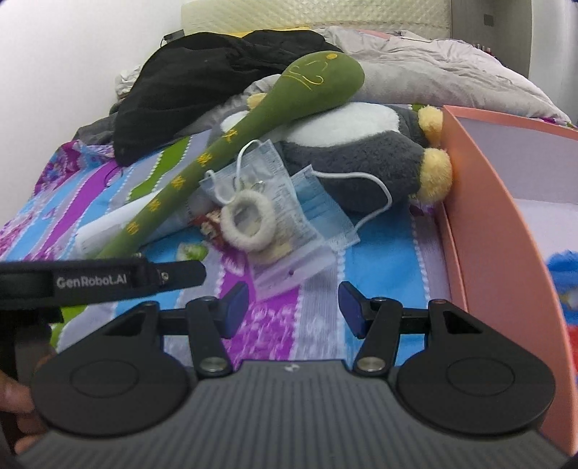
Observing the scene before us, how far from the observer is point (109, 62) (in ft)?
4.005

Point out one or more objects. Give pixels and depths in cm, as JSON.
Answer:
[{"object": "masks", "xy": [318, 213], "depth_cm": 27.0}, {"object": "orange box", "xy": [505, 231], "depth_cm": 11.8}, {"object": "penguin", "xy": [361, 158], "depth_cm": 22.7}, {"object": "black strap", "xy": [97, 279], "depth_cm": 9.3}, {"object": "bedspread", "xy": [383, 259], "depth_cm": 24.8}]

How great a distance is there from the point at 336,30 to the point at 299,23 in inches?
32.93

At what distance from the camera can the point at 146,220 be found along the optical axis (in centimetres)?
26.2

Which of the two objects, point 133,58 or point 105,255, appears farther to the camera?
point 133,58

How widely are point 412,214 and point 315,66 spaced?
202 mm

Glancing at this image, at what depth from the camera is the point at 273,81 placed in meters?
0.471

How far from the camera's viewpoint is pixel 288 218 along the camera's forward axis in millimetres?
250

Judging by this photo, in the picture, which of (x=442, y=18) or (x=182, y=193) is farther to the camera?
(x=442, y=18)

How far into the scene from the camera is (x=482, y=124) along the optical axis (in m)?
0.230

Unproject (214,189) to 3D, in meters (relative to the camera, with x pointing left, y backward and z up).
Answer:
(0.083, -0.272, 0.035)

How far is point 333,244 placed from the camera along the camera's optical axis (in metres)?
0.274

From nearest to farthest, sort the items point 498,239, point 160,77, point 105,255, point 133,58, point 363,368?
point 363,368
point 498,239
point 105,255
point 160,77
point 133,58

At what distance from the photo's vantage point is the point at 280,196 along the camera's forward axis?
0.859 feet

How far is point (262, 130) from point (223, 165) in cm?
5.7

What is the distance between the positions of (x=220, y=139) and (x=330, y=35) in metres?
0.771

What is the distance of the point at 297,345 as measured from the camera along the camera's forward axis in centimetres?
19.3

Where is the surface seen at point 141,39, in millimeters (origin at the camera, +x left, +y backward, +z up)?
(1100, -1362, 1333)
